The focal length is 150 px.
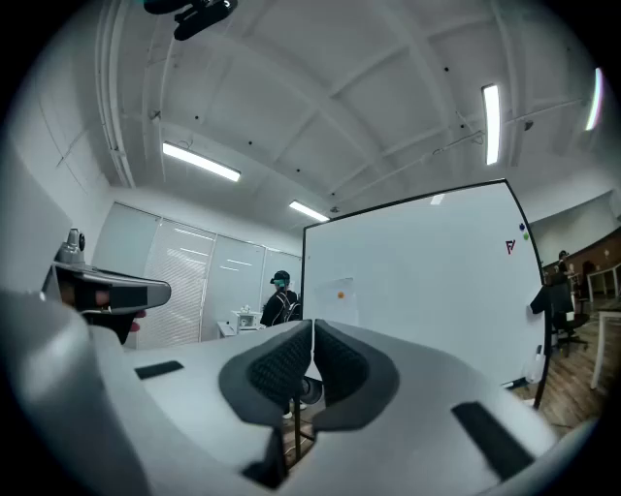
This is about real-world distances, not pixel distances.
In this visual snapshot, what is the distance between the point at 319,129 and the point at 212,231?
2.872m

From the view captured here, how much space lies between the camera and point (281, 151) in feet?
8.081

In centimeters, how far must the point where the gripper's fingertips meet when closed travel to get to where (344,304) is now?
63.3

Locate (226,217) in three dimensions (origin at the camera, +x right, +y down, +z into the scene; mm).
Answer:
(-2024, -714, 3150)

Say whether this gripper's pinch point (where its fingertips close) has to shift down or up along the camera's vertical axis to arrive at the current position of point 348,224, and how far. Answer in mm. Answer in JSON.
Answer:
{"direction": "up", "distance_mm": 184}

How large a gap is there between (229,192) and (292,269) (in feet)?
8.671

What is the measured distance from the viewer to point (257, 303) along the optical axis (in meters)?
3.187

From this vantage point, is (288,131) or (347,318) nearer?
(347,318)

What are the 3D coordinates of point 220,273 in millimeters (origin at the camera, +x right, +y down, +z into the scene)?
(-1901, 545, 2743)

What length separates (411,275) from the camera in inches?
21.38

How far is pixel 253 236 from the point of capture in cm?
352.3

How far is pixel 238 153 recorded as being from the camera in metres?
2.354

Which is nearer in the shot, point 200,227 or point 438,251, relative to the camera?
point 438,251

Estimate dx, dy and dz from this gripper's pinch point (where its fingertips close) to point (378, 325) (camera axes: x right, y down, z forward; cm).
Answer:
(29.4, 28.5, 44.9)

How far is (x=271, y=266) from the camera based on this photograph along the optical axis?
362.9 centimetres

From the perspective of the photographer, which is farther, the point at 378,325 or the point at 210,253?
the point at 210,253

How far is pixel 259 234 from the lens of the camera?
364.2cm

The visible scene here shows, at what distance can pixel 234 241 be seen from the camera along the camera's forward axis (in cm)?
306.7

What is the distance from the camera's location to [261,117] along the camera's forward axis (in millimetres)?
1909

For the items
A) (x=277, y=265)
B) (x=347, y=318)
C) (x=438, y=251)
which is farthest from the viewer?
(x=277, y=265)

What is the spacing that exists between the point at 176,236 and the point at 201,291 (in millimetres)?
1188

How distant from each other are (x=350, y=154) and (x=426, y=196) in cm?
260.5

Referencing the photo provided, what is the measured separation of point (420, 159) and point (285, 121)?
2.217 meters

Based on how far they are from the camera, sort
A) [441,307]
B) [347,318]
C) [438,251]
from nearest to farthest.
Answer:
[441,307] < [438,251] < [347,318]

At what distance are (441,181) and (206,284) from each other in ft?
19.298

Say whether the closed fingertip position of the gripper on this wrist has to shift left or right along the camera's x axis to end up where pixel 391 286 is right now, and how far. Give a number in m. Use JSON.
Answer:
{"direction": "right", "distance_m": 0.351}

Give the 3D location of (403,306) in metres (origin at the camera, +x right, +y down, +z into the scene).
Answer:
(0.376, 0.245, 0.525)
